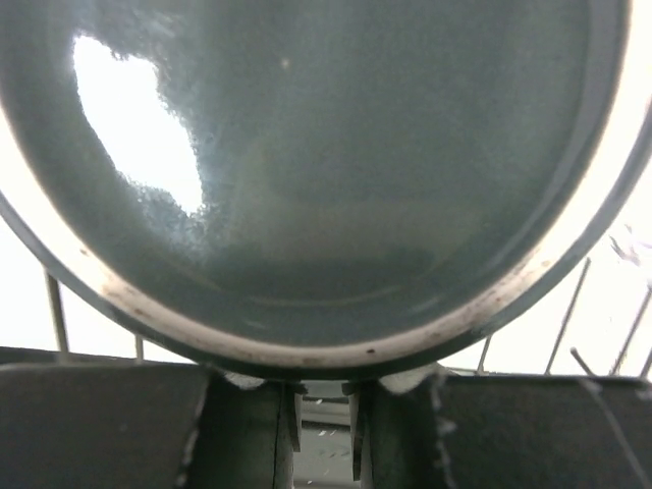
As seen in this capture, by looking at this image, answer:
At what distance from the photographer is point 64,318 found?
0.638 ft

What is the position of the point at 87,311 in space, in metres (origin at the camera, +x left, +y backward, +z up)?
(0.119, -0.193, -0.032)

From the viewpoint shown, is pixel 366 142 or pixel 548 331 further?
pixel 548 331

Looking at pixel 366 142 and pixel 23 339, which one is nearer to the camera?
pixel 366 142

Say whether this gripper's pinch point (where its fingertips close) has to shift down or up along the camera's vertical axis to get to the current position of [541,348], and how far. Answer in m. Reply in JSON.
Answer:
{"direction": "down", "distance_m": 0.034}

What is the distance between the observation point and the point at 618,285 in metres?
0.190

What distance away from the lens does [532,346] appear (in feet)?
0.664

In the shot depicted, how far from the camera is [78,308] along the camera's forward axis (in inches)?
7.58

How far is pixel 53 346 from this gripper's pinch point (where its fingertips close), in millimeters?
153

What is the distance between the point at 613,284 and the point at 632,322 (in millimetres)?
26

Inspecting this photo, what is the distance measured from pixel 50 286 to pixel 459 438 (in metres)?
0.213

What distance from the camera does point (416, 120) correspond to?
46mm

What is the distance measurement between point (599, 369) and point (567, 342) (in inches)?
1.04

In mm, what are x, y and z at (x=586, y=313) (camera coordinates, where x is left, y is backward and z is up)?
(-126, -195, -33)

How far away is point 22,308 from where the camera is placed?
193 millimetres

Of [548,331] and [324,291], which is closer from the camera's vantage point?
[324,291]

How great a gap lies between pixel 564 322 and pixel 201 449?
21.0cm

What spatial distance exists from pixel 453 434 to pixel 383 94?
0.035m

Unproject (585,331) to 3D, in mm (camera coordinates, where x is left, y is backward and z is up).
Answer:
(-128, -199, -43)

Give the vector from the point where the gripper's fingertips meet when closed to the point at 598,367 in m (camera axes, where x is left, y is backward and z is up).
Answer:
(-0.142, -0.058, -0.045)

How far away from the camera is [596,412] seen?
0.106 feet

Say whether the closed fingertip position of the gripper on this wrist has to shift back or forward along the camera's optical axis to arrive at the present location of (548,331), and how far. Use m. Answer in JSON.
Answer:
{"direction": "forward", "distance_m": 0.050}

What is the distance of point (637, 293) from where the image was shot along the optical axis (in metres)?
0.191

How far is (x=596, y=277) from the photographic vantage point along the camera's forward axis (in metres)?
0.188
